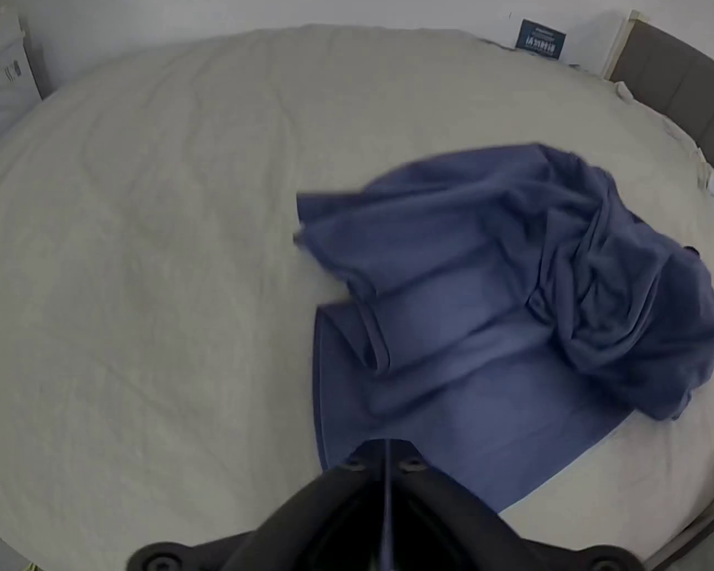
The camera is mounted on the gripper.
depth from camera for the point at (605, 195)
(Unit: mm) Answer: 184 millimetres.
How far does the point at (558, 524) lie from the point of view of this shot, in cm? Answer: 11.9 centimetres.
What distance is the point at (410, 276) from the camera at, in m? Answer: 0.189 metres.
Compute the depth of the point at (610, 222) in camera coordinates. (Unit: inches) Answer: 6.7 inches.
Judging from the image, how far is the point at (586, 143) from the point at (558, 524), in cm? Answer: 47.6 centimetres.
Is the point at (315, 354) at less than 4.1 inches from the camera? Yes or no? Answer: No.
